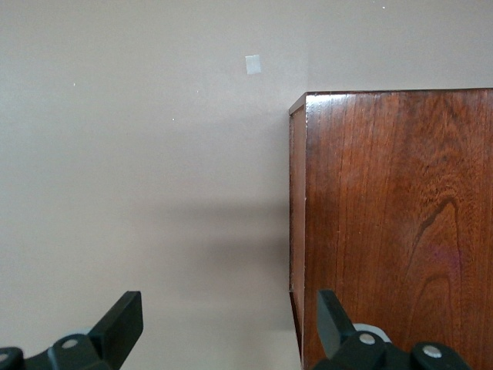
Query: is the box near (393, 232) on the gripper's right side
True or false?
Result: true
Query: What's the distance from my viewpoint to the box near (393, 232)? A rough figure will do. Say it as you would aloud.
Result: thirty-three centimetres
